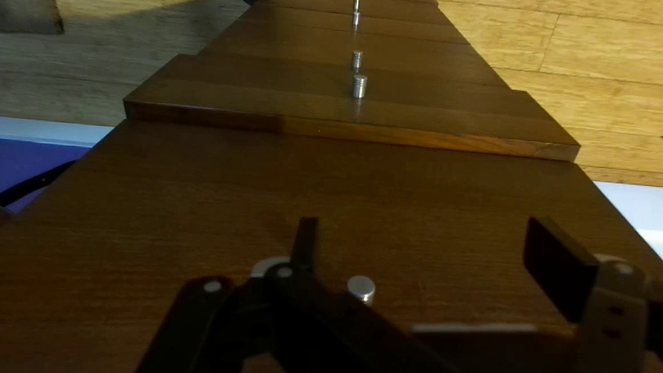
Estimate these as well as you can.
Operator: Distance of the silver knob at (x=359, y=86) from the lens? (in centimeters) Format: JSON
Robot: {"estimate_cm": 36.0}
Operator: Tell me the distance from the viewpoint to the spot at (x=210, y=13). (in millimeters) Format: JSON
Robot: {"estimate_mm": 1022}
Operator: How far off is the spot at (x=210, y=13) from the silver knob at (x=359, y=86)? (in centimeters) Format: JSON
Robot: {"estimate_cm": 80.7}
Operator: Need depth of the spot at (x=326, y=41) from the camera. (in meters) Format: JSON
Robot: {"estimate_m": 0.549}
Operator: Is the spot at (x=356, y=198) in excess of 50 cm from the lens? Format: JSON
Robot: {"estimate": false}
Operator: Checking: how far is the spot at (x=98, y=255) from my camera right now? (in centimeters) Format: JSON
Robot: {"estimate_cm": 19.7}
